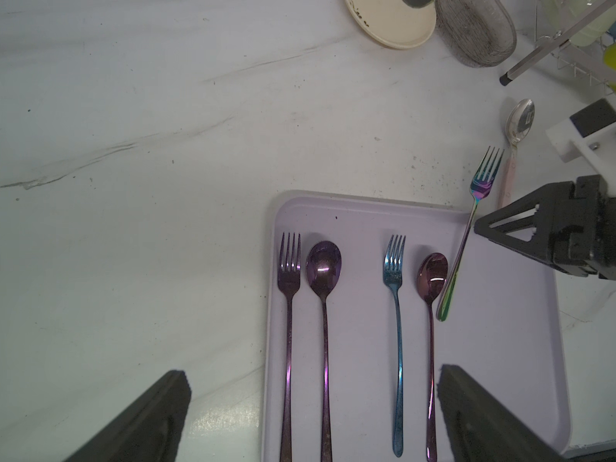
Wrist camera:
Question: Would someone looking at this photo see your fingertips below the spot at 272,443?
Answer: No.

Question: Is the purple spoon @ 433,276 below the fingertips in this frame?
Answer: No.

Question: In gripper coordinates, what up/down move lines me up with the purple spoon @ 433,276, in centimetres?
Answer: Down: 9 centimetres.

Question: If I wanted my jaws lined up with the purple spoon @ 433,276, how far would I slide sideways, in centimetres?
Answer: Right: 16 centimetres.

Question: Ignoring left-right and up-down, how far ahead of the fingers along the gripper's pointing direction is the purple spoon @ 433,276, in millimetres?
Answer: ~181 millimetres.

